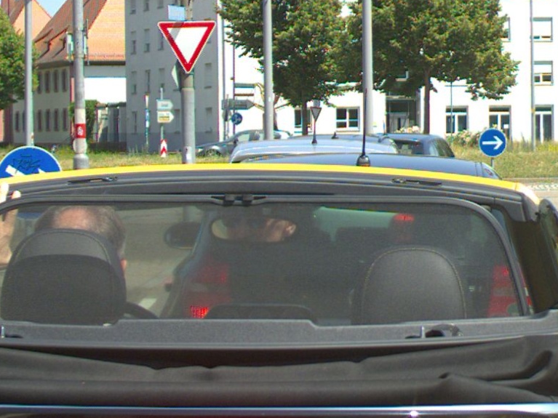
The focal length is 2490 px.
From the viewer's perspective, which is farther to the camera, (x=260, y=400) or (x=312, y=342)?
(x=312, y=342)

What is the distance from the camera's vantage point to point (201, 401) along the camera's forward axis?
11.9 ft

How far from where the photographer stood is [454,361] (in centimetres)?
378

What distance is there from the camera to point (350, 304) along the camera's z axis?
4641mm

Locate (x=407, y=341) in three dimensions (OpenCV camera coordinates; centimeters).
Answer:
(24, 24, 464)

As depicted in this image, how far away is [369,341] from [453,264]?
213 millimetres

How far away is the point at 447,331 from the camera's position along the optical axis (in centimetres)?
463

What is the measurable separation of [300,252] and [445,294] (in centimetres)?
28

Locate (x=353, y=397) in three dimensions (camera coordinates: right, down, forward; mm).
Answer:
(112, 279, 3717)

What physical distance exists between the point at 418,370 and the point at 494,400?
0.12 m

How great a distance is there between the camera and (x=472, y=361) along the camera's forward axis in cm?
380

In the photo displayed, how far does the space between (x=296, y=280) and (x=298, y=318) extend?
0.08 meters

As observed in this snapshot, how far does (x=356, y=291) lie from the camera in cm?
464

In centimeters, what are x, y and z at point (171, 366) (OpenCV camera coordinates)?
(-17, 24, 388)

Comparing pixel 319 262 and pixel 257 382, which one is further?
pixel 319 262

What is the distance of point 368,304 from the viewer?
15.2 ft

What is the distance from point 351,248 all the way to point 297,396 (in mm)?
916

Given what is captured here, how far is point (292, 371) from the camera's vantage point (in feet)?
12.6

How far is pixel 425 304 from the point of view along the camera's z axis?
463cm

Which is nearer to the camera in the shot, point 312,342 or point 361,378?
point 361,378

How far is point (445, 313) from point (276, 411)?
982mm
